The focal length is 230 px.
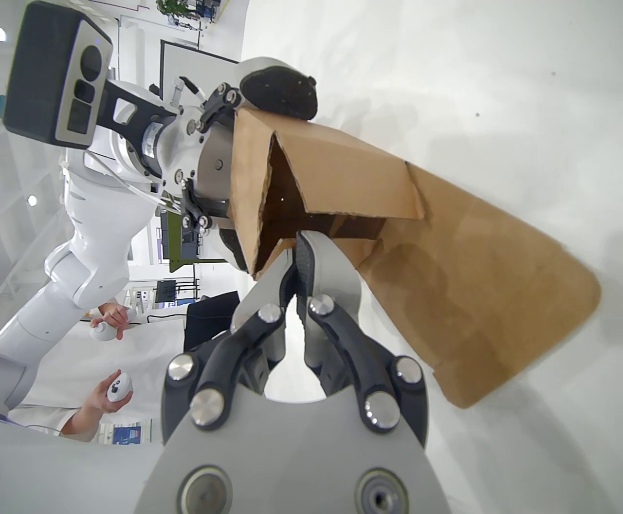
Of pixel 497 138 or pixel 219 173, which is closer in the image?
pixel 497 138

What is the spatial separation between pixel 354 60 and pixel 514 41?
0.11 m

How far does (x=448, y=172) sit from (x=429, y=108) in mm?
36

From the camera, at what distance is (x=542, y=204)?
2.92 inches

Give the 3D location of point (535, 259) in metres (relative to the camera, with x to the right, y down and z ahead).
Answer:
(0.082, 0.006, 0.077)

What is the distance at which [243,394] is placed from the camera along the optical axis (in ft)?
0.19

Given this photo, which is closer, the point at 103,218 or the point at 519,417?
the point at 519,417

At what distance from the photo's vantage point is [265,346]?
0.08 meters

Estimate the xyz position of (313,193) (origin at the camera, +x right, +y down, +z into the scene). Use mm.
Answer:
(3, -20, 93)

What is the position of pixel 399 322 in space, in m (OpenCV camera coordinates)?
(0.055, 0.047, 0.133)

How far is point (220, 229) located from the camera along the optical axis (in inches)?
6.62

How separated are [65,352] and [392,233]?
1.02 m

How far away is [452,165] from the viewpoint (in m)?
0.10

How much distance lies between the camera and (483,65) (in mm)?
88

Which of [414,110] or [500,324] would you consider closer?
[500,324]

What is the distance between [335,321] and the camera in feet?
0.25

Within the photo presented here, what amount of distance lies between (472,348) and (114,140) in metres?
0.31

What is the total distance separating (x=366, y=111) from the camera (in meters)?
0.15

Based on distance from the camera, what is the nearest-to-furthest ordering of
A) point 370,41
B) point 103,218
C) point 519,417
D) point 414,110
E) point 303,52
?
point 519,417
point 414,110
point 370,41
point 303,52
point 103,218

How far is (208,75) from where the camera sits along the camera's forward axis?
117.2 cm

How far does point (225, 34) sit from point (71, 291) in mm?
3870

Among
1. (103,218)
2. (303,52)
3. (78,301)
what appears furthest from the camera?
(78,301)

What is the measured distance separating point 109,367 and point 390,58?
1.02 metres
